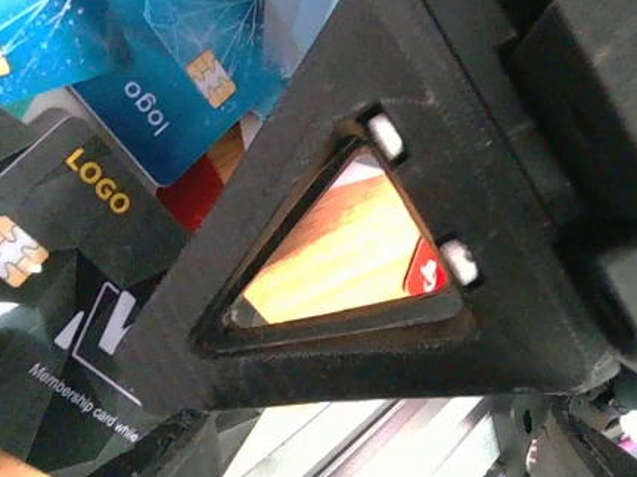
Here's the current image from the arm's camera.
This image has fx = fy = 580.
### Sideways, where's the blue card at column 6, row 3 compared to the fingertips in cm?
Left 6.5cm

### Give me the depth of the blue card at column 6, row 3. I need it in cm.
Around 9.9cm

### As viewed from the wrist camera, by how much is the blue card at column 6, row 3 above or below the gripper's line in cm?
Up 6.6cm

